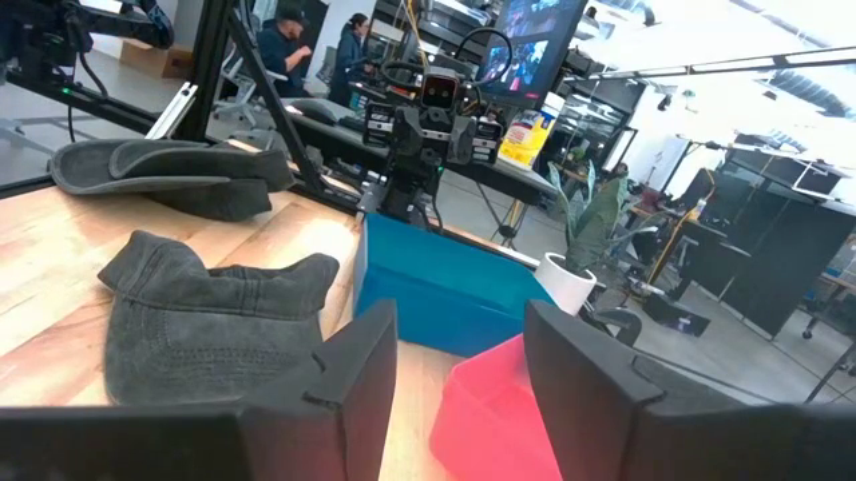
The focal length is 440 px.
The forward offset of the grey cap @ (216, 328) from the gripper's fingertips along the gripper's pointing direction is 17.0 centimetres.
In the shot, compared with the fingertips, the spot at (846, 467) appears lower.
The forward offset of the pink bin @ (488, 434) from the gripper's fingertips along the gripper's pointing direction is 13.9 centimetres.
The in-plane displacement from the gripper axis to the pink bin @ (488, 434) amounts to 3.5 centimetres right and 17.5 centimetres down.
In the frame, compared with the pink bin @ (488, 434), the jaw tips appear higher.
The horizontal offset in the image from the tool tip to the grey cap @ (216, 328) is 15.8 centimetres left.
